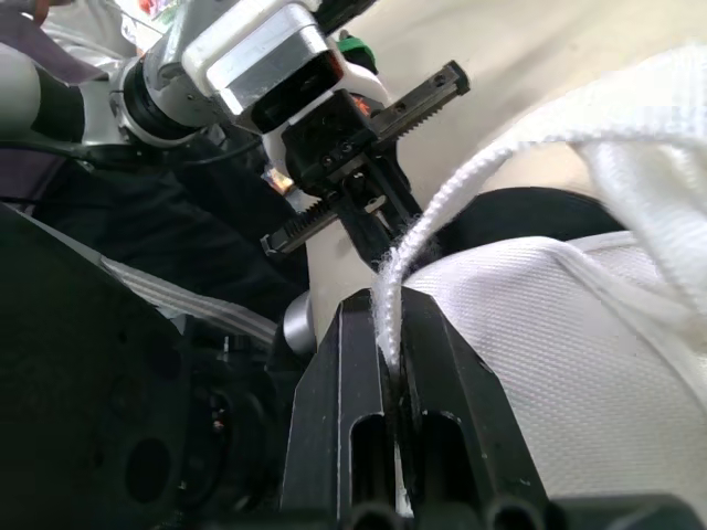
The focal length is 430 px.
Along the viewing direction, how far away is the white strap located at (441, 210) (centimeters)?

7.5 cm

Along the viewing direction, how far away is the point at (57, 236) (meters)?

0.241 m

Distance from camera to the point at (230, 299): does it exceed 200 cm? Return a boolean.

false

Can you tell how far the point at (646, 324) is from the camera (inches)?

4.4 in

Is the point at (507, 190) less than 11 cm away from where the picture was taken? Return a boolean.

false

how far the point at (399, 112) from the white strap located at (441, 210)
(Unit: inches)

4.6 in

